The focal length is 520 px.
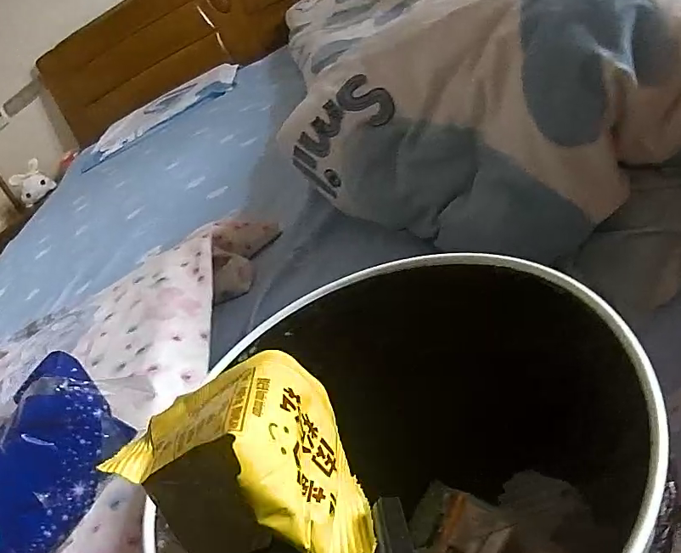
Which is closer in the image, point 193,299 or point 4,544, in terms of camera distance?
point 4,544

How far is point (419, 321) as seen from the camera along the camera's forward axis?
0.257 metres

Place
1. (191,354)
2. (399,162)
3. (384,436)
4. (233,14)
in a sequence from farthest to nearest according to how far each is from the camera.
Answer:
(233,14)
(399,162)
(191,354)
(384,436)

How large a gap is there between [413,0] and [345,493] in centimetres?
129.2

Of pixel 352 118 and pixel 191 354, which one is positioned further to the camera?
pixel 352 118

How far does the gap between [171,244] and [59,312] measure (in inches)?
7.55

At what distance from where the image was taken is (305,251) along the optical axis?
0.493 meters

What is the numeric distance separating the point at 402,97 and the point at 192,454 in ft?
1.121

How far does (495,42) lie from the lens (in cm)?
32.1

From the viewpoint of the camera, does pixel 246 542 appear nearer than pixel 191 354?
Yes

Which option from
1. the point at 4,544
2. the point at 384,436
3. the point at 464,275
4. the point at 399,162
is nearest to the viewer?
the point at 4,544

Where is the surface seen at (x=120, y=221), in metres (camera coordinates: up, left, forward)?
(0.127, 0.447, 1.007)

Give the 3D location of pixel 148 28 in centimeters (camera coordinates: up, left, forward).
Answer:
(112.8, 82.0, 202.0)

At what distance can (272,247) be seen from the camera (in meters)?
0.559

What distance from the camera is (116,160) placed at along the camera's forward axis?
5.513 feet

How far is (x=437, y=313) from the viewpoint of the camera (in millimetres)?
252

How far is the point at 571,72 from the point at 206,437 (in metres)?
0.294

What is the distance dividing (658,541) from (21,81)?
2808mm

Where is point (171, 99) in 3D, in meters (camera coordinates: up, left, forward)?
(0.728, 0.658, 1.945)

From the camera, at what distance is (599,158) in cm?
29.3

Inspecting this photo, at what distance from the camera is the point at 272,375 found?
4.03 inches

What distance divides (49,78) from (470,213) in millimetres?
2437

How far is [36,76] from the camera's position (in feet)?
6.946
